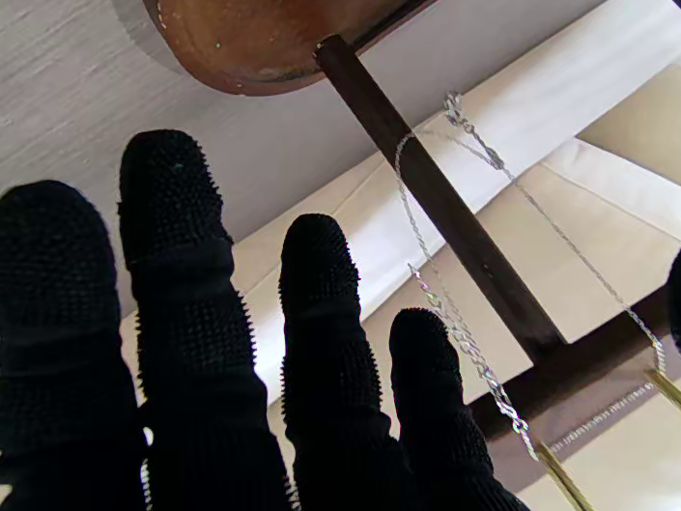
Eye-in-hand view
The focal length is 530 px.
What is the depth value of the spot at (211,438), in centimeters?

8.1

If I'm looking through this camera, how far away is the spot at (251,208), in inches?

13.8

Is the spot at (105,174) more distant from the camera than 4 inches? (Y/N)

Y

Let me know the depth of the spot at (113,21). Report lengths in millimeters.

143

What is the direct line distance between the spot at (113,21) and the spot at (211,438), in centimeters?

12.0

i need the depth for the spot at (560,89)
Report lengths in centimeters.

38.0

